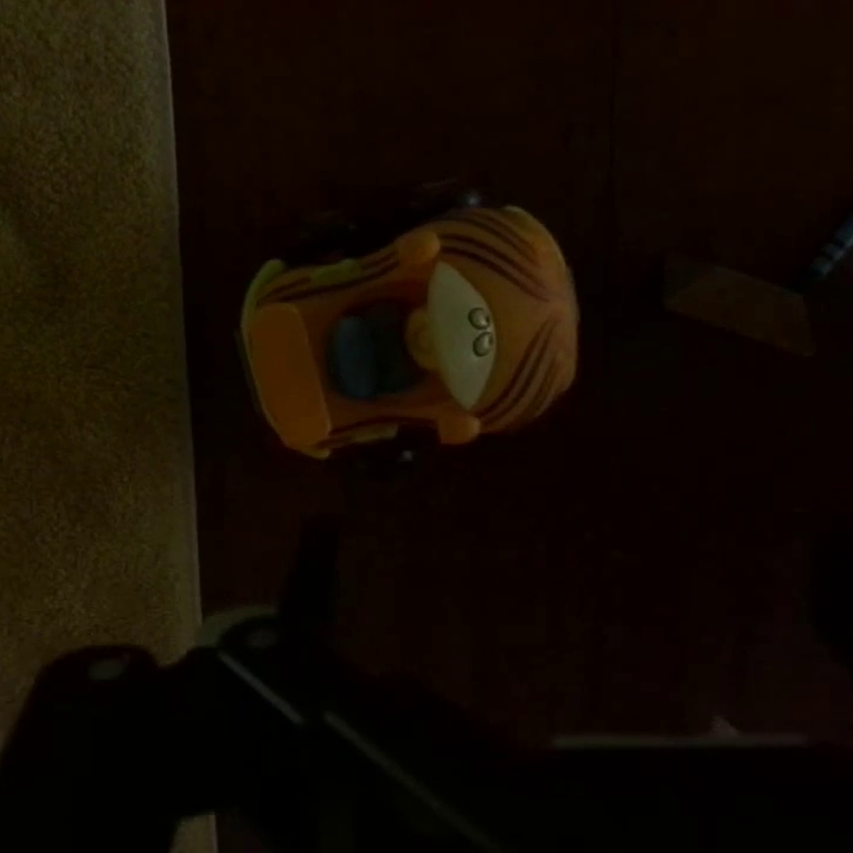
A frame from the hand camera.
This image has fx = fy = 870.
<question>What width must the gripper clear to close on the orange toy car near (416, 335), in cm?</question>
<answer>6.8cm</answer>
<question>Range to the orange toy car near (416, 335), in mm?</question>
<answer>288mm</answer>
